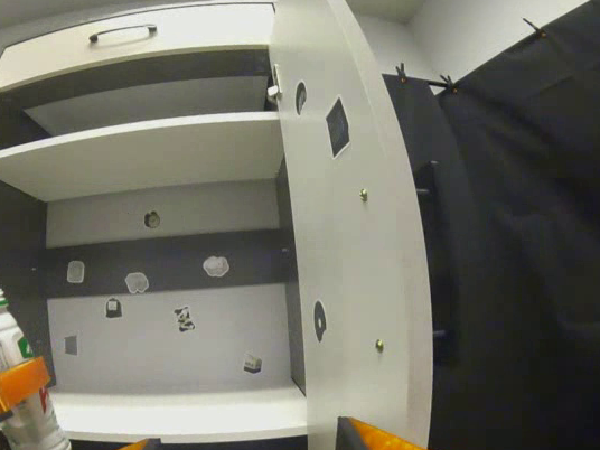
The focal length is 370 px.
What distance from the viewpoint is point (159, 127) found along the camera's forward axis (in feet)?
1.44

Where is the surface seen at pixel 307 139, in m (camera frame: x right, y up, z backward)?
(0.009, 0.089, -0.322)

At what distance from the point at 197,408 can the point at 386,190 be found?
1.639 ft

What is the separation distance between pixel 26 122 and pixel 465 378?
1.38 metres

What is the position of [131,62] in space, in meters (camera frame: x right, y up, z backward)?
(-0.243, 0.306, -0.468)

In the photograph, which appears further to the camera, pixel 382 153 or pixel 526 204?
pixel 526 204

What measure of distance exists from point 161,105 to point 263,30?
283 mm

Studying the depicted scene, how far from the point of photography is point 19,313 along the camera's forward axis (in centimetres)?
48.9

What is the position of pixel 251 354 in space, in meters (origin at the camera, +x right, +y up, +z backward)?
(-0.094, -0.296, -0.678)

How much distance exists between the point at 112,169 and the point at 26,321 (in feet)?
1.22

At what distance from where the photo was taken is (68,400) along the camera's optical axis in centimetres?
47.7

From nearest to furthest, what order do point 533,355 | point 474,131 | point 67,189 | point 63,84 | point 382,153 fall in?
point 382,153 → point 63,84 → point 67,189 → point 533,355 → point 474,131

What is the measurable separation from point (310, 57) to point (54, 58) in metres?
0.45

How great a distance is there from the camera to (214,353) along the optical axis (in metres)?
0.67

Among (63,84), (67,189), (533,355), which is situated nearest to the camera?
(63,84)

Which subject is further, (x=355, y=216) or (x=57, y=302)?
(x=57, y=302)

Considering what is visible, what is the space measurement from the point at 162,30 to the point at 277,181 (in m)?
0.41

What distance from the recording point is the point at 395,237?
0.532ft

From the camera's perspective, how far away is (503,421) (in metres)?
0.82

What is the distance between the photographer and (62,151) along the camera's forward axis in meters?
0.43

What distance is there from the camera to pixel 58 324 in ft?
2.04

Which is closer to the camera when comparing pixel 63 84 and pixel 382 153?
pixel 382 153

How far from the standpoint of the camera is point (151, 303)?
67.4cm
